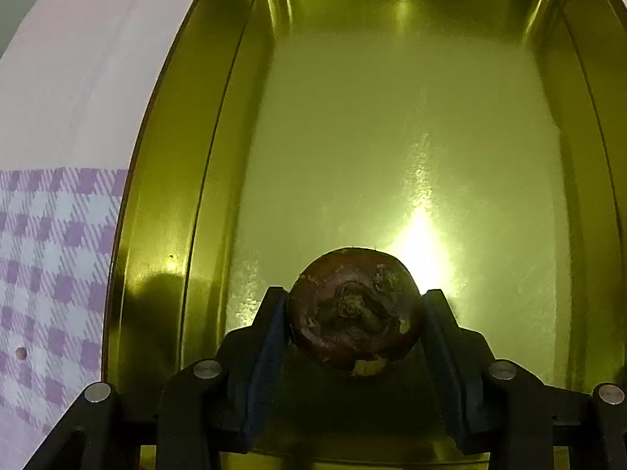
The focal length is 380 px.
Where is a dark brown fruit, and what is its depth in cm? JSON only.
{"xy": [353, 315], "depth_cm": 10.2}
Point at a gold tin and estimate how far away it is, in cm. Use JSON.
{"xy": [156, 177], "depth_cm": 10.8}
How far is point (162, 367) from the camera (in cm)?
10.5
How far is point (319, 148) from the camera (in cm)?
15.0
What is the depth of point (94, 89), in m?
0.172
